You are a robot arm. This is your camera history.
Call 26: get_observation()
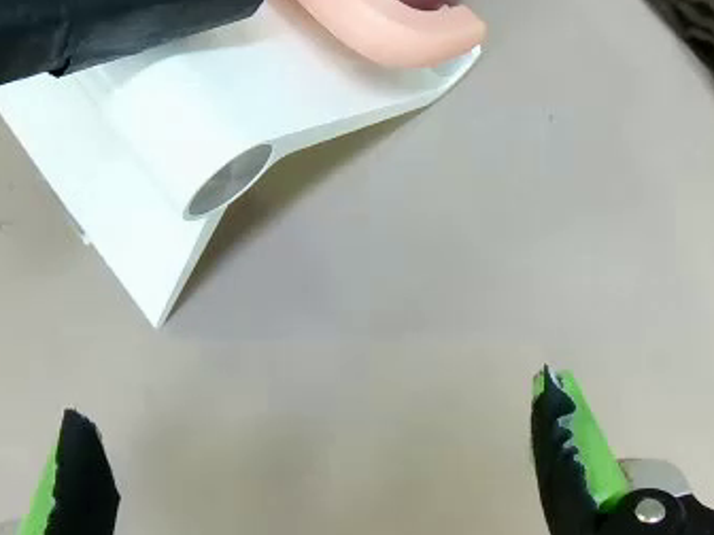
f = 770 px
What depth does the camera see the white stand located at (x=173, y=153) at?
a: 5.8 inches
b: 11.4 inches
a: 5.8 inches
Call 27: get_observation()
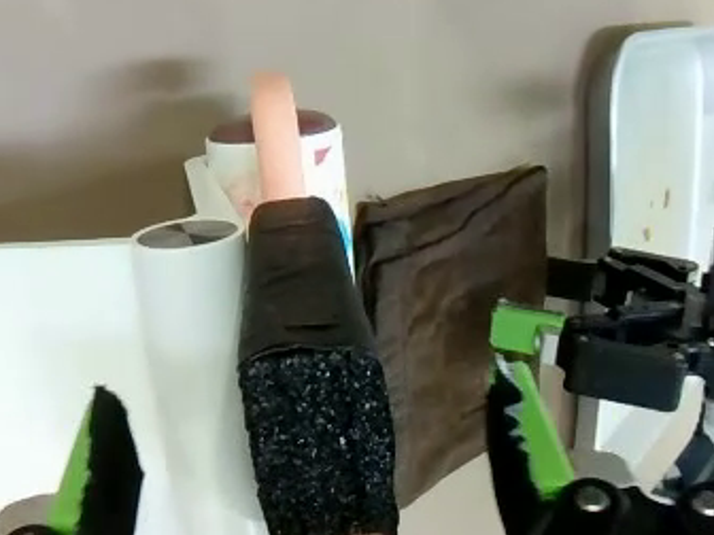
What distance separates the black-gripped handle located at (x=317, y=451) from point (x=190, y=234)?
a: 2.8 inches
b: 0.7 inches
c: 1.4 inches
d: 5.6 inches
a: 2.8 inches
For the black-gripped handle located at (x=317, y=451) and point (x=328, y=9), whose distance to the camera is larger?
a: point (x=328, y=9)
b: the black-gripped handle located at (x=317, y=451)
a: point (x=328, y=9)
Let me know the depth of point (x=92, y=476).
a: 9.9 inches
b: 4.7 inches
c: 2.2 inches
b: 4.7 inches
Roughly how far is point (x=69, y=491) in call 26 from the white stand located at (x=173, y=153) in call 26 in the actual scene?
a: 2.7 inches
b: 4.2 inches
a: 2.7 inches
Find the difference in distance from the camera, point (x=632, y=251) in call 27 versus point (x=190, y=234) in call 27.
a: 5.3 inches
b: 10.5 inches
b: 10.5 inches
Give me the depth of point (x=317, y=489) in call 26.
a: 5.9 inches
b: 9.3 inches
b: 9.3 inches
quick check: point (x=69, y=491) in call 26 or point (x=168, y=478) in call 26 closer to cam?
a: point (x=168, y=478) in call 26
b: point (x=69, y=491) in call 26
b: point (x=69, y=491) in call 26
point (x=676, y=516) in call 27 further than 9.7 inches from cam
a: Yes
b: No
b: No
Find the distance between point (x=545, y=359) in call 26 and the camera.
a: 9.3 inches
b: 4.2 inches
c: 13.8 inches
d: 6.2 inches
a: 9.3 inches
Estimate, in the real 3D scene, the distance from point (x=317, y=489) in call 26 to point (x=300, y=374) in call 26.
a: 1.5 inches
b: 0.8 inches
a: 1.5 inches
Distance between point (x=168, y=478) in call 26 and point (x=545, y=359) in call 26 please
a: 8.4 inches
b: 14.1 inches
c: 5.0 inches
c: 5.0 inches
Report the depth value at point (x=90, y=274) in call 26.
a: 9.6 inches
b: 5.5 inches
a: 9.6 inches
